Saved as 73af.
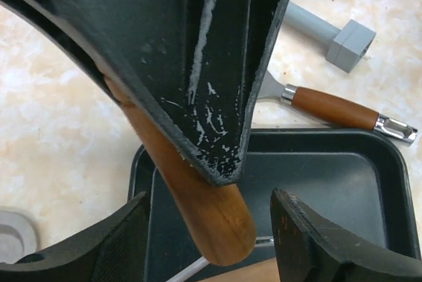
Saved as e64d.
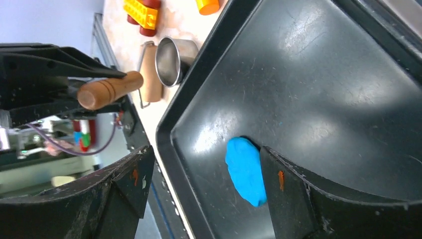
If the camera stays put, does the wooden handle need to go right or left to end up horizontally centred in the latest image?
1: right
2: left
1
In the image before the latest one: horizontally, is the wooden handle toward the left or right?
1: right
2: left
1
